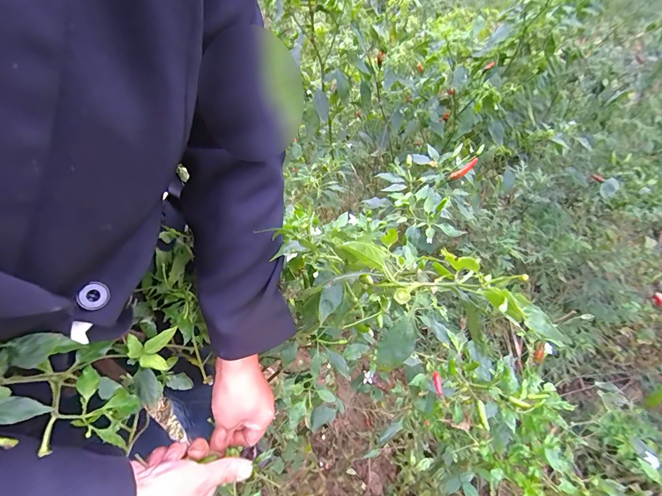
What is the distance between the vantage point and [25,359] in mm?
227

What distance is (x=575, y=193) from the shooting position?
43.88 inches

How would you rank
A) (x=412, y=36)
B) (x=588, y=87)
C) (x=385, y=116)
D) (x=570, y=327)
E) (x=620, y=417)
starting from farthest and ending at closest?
(x=588, y=87), (x=570, y=327), (x=620, y=417), (x=412, y=36), (x=385, y=116)

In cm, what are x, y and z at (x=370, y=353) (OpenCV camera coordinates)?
(5.3, 14.1, 45.3)

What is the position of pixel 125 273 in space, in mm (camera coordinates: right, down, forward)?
(-163, 20, 267)

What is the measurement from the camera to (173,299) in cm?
36.8

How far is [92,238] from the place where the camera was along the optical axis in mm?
181

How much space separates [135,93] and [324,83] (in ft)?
1.797

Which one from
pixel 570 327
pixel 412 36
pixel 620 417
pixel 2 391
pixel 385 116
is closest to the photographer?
pixel 2 391

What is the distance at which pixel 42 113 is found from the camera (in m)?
0.127

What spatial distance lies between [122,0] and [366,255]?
0.157 metres

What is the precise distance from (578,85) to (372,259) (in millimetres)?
1818

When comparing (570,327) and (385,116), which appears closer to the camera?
(385,116)

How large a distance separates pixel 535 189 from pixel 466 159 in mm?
705

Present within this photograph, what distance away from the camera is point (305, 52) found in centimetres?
61.5

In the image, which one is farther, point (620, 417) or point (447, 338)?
point (620, 417)

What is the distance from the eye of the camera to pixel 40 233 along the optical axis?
0.150m

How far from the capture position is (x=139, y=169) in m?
0.181

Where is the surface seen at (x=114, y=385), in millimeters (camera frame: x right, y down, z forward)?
(-171, 109, 267)

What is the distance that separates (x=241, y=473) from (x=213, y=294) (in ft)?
0.579

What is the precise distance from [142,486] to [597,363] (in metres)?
1.273

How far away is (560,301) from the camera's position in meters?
1.101

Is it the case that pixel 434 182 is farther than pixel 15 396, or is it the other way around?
pixel 434 182
